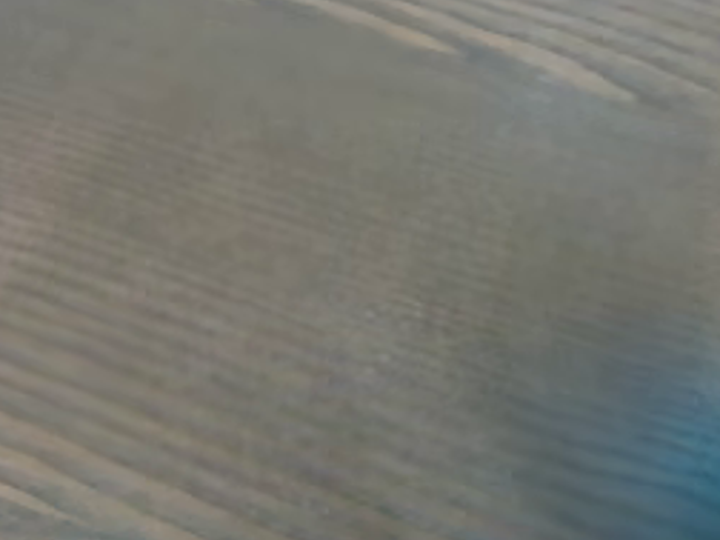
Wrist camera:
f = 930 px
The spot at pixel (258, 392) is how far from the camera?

about 23.6 centimeters

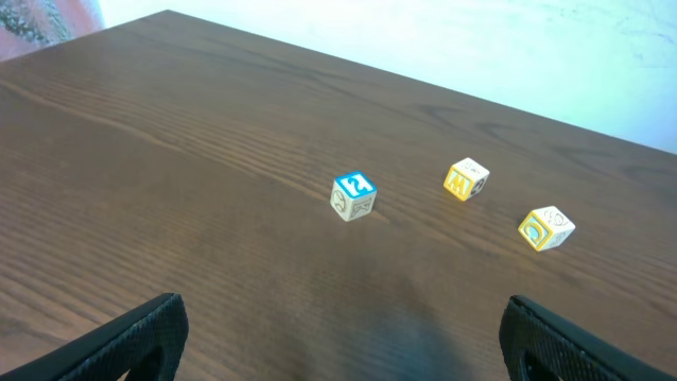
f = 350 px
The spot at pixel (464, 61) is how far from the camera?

about 57.3 centimeters

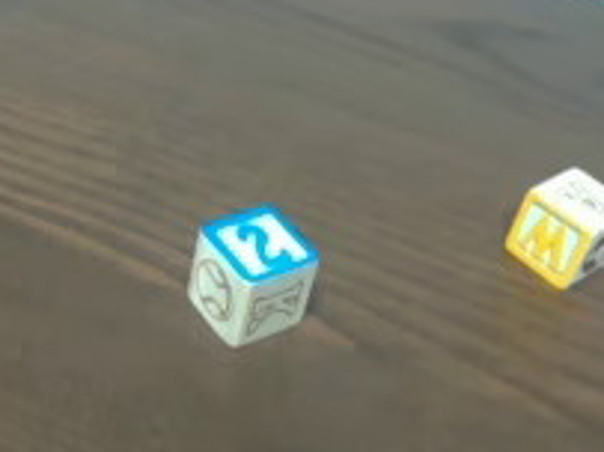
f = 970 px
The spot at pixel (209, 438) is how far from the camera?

about 28.5 centimeters

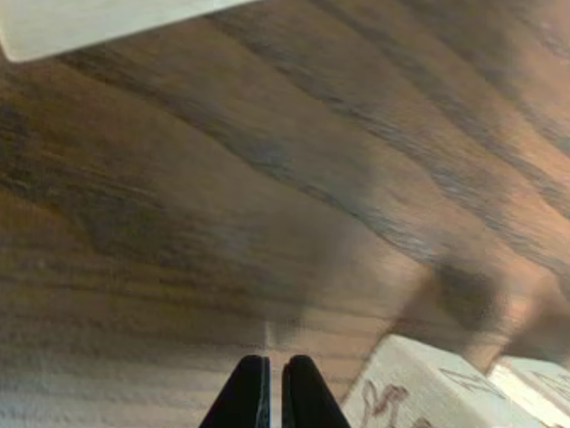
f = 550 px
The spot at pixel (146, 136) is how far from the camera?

about 7.9 centimeters

